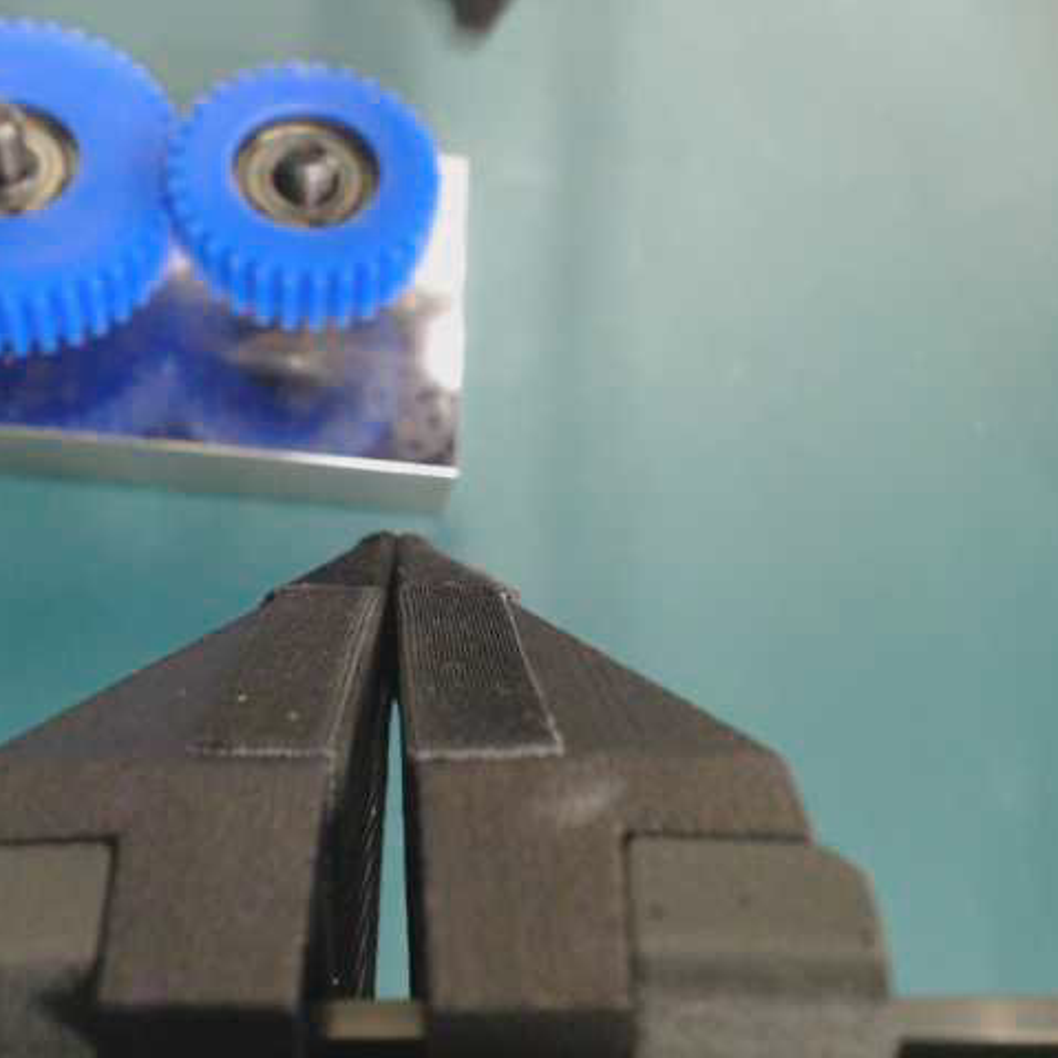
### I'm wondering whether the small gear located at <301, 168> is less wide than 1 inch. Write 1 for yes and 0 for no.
0

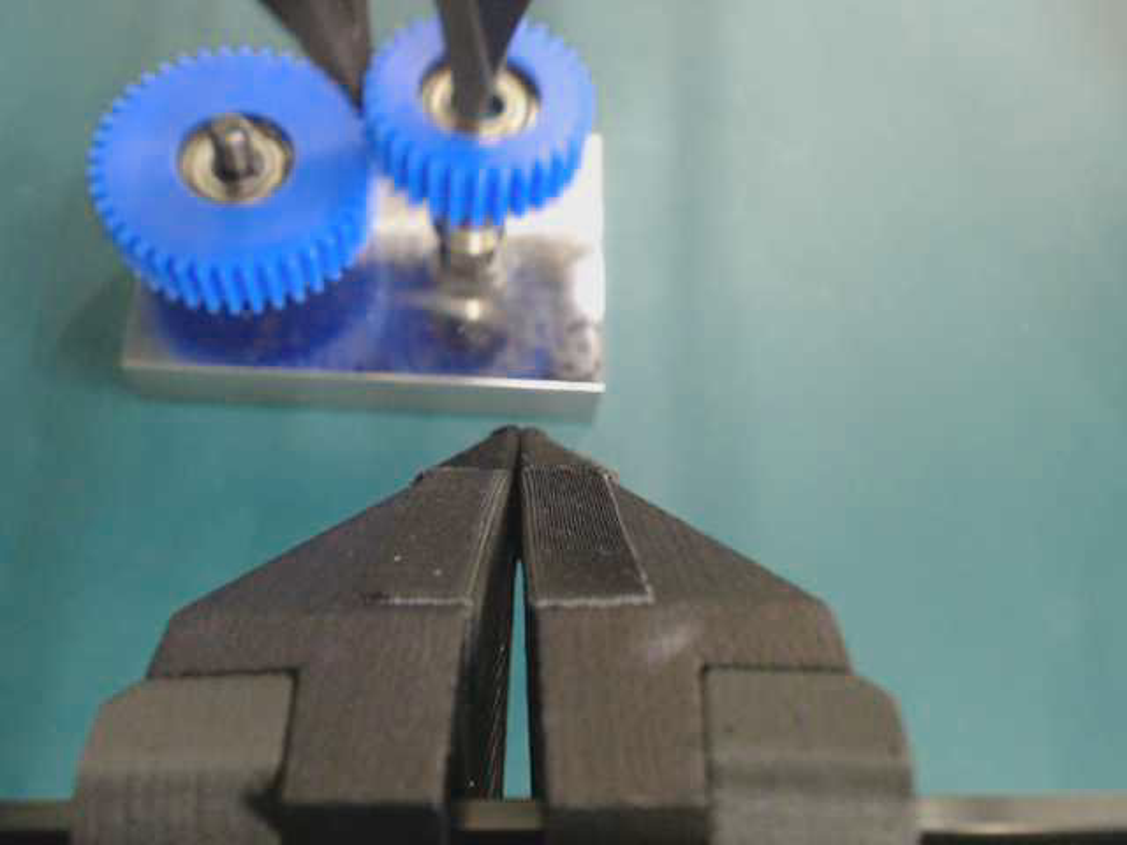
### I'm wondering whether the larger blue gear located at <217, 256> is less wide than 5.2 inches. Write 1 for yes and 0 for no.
1

